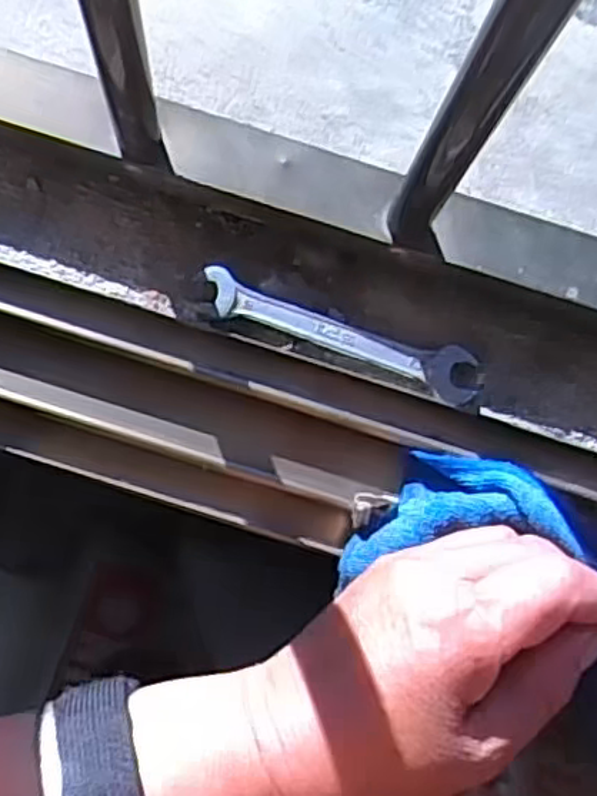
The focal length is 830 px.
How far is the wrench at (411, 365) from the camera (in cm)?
37.1
